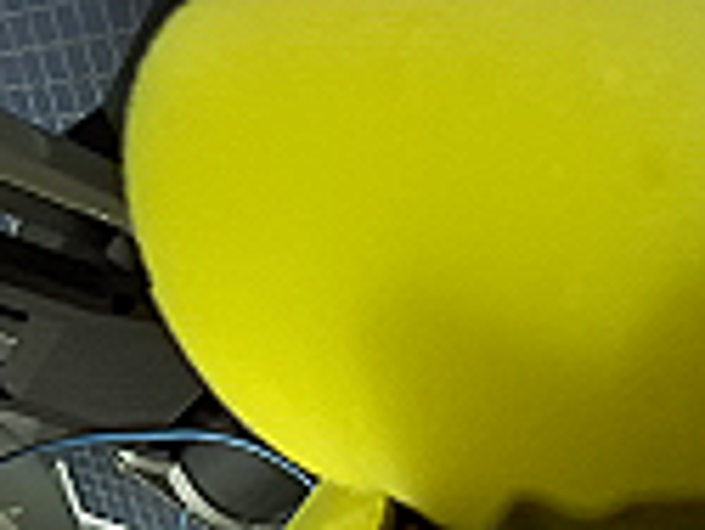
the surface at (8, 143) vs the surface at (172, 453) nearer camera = surface at (8, 143)
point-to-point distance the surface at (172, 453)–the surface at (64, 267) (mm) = 148
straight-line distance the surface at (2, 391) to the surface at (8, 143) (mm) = 130
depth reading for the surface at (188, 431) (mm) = 270
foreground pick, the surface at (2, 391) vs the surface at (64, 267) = surface at (64, 267)
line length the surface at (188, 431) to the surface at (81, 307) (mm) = 100
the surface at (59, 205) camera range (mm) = 223
